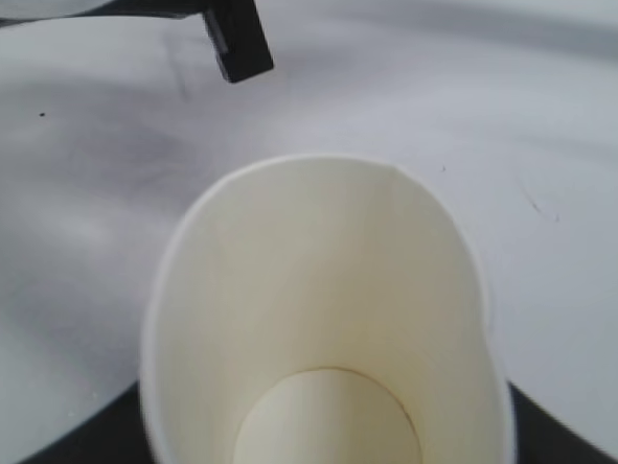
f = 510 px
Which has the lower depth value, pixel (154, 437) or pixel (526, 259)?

pixel (154, 437)

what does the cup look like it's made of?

It looks like paper or thin plastic, but I can't tell for sure which.

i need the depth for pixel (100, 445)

3 inches

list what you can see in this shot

There's an empty off-white cup, a pale surface with a few small marks, and some dark parts at the edges.

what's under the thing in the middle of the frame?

a pale, greyish-white surface

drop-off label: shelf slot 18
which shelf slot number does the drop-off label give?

The label gives shelf slot 18.

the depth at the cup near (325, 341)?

6 inches

